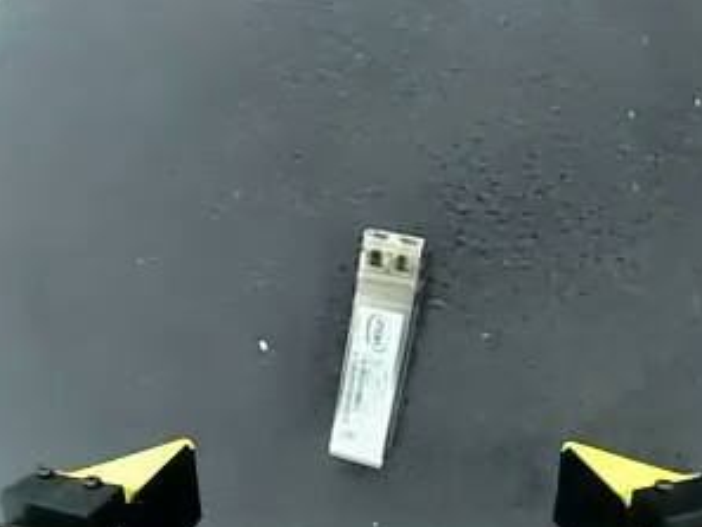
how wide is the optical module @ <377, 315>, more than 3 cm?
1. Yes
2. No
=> 2
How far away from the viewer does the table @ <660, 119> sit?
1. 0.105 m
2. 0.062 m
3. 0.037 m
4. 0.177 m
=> 1
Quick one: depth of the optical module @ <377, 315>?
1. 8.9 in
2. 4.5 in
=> 2
